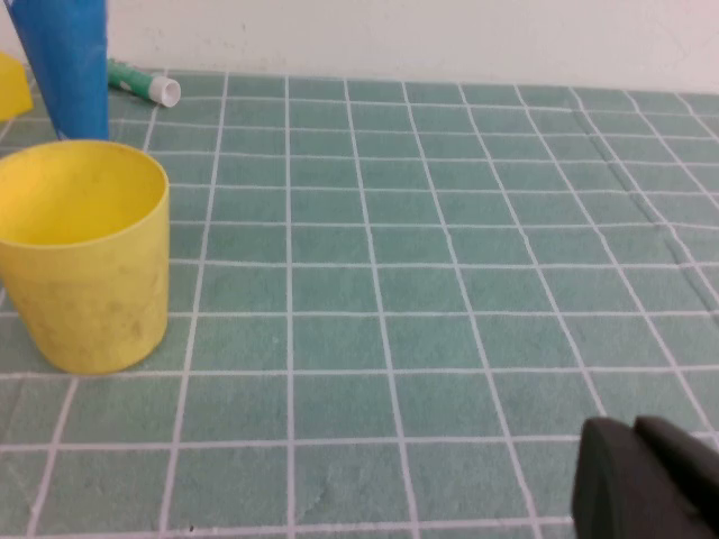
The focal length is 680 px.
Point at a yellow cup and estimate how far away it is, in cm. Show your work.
Location: (83, 202)
Edge pixels: (84, 140), (84, 373)
Size in pixels = 373 - 140 = 233 px
Physical size ≈ 10.5 cm
Depth = focal length · physical size / size in pixels = 680 · 10.5 / 233 = 30.6 cm
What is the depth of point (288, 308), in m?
0.363
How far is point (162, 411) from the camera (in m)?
0.304
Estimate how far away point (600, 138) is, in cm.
54.3
